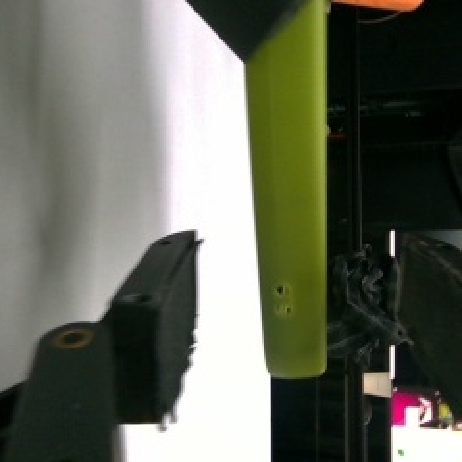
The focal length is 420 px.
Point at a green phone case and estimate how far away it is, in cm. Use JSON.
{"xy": [287, 64], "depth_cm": 6.8}
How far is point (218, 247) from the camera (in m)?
0.29
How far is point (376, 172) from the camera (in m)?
1.55
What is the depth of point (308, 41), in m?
0.07
